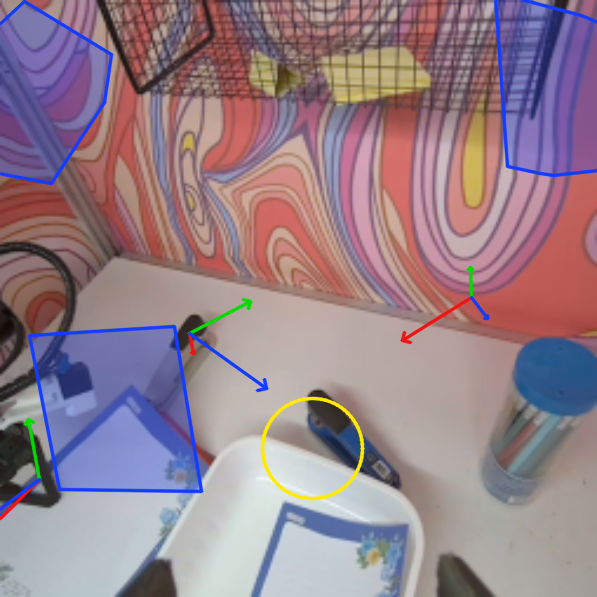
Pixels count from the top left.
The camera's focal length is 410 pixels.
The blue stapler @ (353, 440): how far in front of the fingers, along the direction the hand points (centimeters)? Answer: About 34.7cm.
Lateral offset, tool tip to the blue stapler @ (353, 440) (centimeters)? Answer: 5.2cm right.
